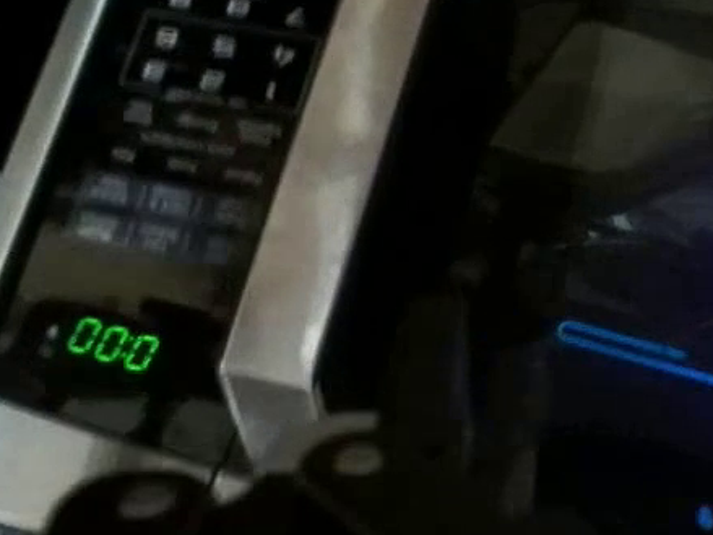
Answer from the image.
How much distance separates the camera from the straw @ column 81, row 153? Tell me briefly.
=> There isn't a straw in this view.
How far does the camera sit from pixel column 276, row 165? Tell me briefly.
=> Measured from the camera, pixel column 276, row 165 is 14 inches away.
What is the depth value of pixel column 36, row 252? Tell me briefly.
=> The camera sees pixel column 36, row 252 at a depth of 15 inches.
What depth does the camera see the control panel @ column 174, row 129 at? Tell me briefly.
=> The distance from the camera to the control panel @ column 174, row 129 is 15 inches.
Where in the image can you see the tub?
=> This photo doesn't show any tub.
